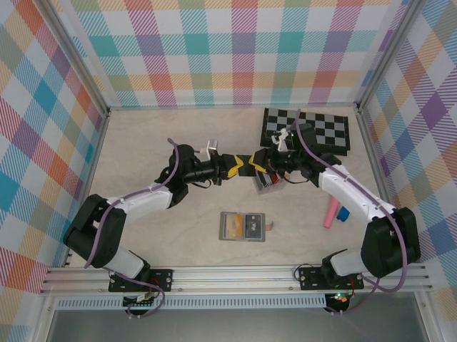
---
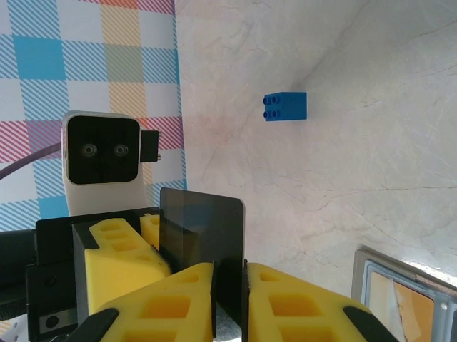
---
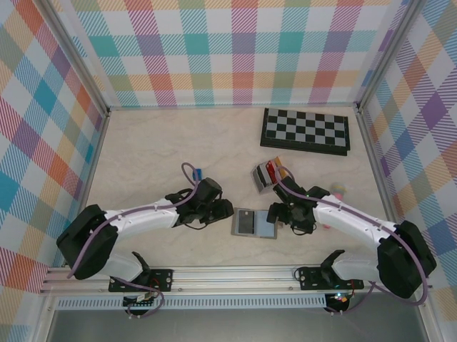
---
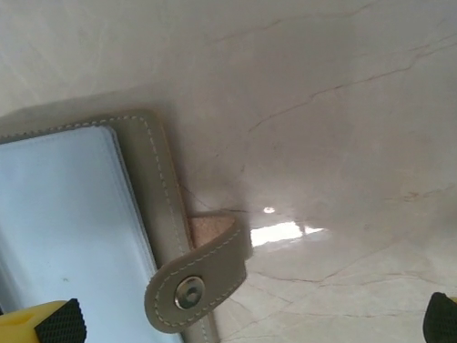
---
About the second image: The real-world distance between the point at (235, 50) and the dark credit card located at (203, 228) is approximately forty-two centimetres.
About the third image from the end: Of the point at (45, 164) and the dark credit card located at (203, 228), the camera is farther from the point at (45, 164).
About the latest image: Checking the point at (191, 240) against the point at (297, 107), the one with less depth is the point at (297, 107).
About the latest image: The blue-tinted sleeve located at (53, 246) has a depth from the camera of fourteen centimetres.
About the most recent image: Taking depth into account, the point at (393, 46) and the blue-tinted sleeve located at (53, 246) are fourteen centimetres apart.
